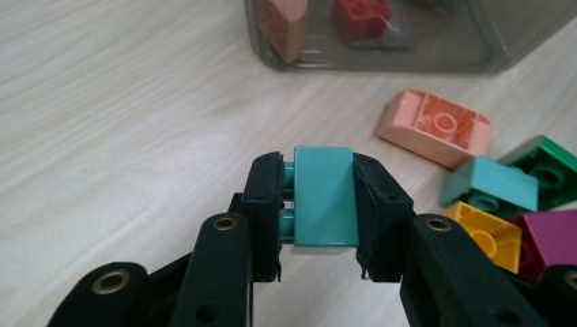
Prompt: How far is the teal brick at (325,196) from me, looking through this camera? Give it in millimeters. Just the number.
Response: 97

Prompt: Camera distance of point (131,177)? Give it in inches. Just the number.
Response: 6.8

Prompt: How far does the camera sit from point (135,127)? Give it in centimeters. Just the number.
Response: 18.6

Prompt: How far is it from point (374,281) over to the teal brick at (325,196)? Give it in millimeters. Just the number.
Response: 29

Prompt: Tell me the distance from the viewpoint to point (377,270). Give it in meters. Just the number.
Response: 0.080

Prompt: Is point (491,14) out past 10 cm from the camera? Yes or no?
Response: Yes.

